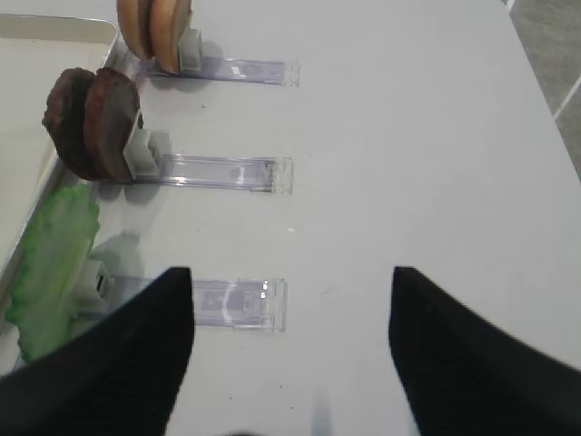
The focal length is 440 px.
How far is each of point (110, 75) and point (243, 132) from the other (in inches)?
5.47

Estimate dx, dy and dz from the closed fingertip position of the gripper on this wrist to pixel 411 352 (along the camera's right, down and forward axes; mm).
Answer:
(29, 10, -17)

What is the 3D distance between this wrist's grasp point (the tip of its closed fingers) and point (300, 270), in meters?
0.214

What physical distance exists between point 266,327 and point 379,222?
5.08 inches

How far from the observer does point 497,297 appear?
0.338m

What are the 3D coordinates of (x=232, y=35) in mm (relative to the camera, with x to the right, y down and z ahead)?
(-69, -192, 506)

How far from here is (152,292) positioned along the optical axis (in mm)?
99

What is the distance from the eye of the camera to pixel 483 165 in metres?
0.421

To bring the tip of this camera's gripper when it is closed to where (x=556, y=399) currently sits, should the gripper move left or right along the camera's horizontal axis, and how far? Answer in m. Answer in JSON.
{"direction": "right", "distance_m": 0.036}

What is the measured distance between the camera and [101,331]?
3.25 inches

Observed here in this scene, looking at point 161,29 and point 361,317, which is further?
point 161,29

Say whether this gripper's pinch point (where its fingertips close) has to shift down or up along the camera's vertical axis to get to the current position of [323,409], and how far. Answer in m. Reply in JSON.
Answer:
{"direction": "down", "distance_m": 0.104}

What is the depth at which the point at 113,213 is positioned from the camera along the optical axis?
0.351 m

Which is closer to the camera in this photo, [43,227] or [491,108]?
[43,227]

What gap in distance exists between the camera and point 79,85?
30.2 centimetres

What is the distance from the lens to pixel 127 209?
0.354m

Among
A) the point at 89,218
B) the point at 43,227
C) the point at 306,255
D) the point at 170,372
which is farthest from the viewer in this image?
the point at 306,255

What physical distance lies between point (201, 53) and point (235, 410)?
333 mm

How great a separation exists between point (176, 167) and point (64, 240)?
140 mm

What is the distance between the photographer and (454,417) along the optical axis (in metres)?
0.083

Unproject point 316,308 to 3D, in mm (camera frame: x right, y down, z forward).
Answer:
(17, 74, 317)

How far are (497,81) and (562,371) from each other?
495mm

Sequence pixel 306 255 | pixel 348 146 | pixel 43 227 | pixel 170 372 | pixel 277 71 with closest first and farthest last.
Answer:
1. pixel 170 372
2. pixel 43 227
3. pixel 306 255
4. pixel 348 146
5. pixel 277 71

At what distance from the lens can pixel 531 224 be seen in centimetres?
38.4

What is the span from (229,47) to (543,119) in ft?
1.130

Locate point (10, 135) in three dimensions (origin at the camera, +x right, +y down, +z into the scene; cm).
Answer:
(-24.2, -5.9, 38.3)

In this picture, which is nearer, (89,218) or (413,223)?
(89,218)
